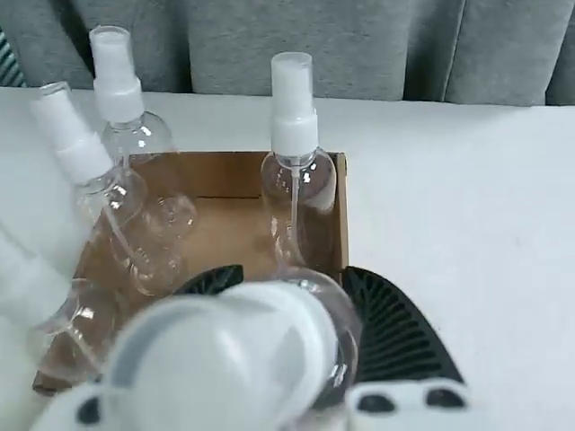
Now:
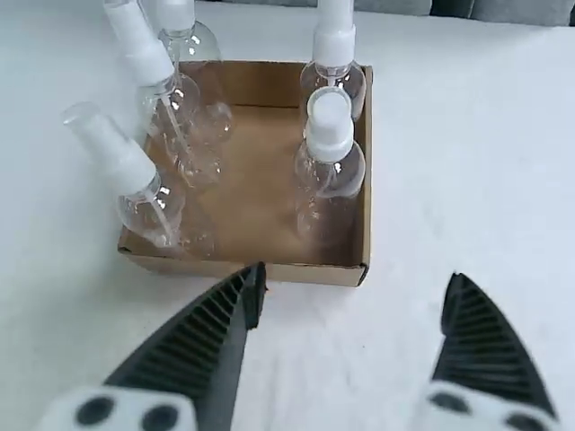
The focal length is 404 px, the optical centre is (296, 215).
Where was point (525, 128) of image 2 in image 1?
[516, 211]
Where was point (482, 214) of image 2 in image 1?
[484, 310]
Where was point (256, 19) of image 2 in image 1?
[225, 109]
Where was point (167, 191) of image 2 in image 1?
[90, 314]
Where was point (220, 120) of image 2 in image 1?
[181, 215]
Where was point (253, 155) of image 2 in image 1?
[219, 252]
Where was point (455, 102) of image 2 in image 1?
[438, 186]
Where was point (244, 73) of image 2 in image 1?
[207, 164]
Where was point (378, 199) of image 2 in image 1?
hidden
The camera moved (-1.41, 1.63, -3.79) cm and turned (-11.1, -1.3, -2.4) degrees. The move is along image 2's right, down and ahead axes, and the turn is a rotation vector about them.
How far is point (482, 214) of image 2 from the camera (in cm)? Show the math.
Same point in image 1: (484, 310)
Lens distortion: small
With the camera's turn undone = (484, 310) rotated by (11.1, 1.3, 2.4) degrees = (487, 238)
Shift in y = 238 - 214 = 24 px
Pixels from centre = 238 - 215 = 23 px
Depth = (focal length * move down - pixels from centre * move ahead) / shift = (404 * 1.63 - 23 * (-3.79)) / 24 = (658.52 - (-87.17)) / 24 = 745.69 / 24 = 31.1 cm
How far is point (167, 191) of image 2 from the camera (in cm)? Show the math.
Same point in image 1: (90, 314)
Lens distortion: small
With the camera's turn undone = (90, 314) rotated by (11.1, 1.3, 2.4) degrees = (104, 225)
Shift in x = 104 - 167 = -63 px
Pixels from centre = 104 - 296 = -192 px
Depth = (focal length * move right - pixels from centre * move ahead) / shift = (404 * (-1.41) - (-192) * (-3.79)) / (-63) = (-569.64 - 727.68) / (-63) = -1297.32 / (-63) = 20.6 cm
